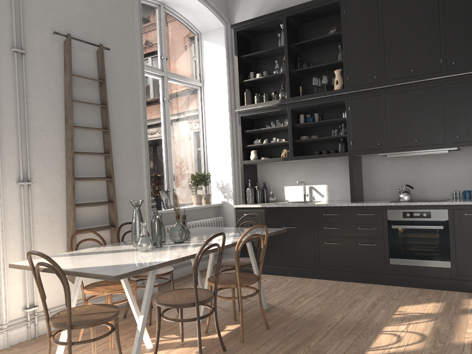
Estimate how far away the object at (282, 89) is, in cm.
566.7
